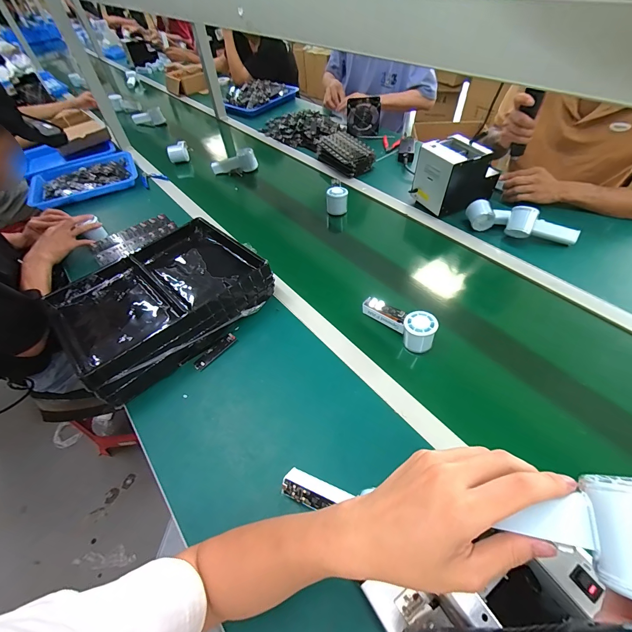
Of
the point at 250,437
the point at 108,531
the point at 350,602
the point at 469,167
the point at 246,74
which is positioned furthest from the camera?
the point at 246,74

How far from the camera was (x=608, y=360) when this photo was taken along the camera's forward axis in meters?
0.620

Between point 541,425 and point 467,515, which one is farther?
point 541,425

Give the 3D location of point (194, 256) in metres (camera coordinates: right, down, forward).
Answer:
(-0.279, -0.136, 0.716)

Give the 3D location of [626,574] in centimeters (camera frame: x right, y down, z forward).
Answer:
(17.8, 14.8, 17.9)

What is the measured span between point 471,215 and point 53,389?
1.195 metres

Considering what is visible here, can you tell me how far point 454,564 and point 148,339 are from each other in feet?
1.663

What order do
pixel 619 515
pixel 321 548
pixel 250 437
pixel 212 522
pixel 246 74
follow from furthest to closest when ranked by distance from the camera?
pixel 246 74 → pixel 250 437 → pixel 212 522 → pixel 321 548 → pixel 619 515

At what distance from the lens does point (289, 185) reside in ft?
6.765

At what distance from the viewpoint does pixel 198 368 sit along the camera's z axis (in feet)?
1.949

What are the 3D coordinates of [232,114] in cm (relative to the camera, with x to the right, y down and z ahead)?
(-37.8, -90.7, 141.0)

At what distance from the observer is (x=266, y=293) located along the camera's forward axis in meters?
0.669

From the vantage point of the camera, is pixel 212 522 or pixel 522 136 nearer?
pixel 212 522

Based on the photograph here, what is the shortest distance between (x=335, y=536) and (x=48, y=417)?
1.113 metres

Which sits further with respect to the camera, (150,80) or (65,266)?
(150,80)

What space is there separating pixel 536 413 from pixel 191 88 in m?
1.989

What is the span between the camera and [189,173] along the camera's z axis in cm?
120.3

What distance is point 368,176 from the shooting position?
100.6cm

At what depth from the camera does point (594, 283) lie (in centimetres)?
67.6

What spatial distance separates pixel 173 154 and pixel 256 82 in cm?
61.1

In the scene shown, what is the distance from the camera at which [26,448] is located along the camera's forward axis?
48.35 inches

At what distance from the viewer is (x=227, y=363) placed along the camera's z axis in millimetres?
594

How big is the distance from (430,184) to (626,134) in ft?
1.667
